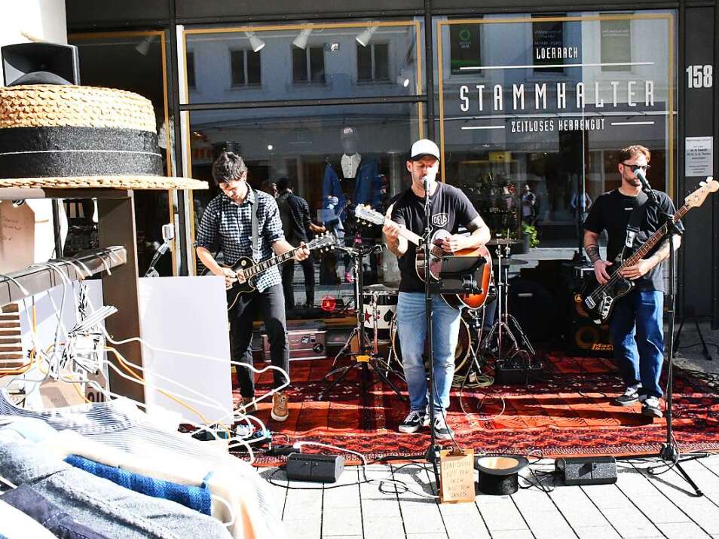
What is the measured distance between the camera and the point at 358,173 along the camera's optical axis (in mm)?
7437

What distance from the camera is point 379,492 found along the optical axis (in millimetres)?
4042

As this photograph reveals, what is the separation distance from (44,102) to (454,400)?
4565 mm

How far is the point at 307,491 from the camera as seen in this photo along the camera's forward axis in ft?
13.4

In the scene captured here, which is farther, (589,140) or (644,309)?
(589,140)

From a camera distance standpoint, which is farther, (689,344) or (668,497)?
(689,344)

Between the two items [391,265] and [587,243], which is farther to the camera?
[391,265]

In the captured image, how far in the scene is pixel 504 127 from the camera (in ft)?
24.2

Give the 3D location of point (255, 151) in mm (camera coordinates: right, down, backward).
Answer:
(-985, -1125, -7386)

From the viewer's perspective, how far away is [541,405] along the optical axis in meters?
5.53

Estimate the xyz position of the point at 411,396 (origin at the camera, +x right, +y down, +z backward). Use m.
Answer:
(0.34, 0.82, -5.04)

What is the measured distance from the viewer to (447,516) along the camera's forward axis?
3739 millimetres

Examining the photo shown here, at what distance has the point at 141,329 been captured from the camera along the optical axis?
2.22m

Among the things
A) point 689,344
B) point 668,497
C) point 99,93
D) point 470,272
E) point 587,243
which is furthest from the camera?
point 689,344

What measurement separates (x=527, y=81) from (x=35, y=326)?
20.3 ft

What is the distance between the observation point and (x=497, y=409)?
5.48 m

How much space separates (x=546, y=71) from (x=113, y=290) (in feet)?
19.7

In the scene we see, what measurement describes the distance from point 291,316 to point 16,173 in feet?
19.6

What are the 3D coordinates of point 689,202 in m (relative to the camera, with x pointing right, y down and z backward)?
(2.08, -0.42, -4.89)

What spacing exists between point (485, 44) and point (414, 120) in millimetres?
973

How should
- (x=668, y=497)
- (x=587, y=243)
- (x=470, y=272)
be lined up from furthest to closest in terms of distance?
1. (x=587, y=243)
2. (x=470, y=272)
3. (x=668, y=497)

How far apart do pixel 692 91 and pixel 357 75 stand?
318cm

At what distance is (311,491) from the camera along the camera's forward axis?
13.4 feet
